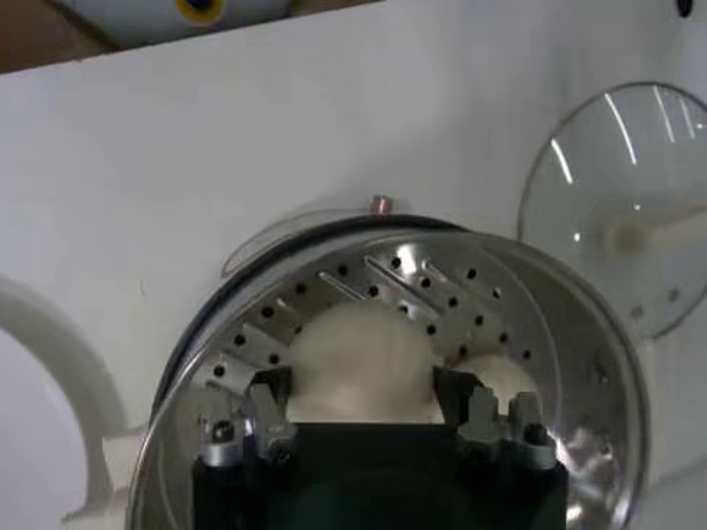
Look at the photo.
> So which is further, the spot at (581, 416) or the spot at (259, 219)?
I'd go with the spot at (259, 219).
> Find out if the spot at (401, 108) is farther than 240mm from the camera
yes
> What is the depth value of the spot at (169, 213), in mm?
394mm, roughly.
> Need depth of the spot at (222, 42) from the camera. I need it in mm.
Close to 384mm.
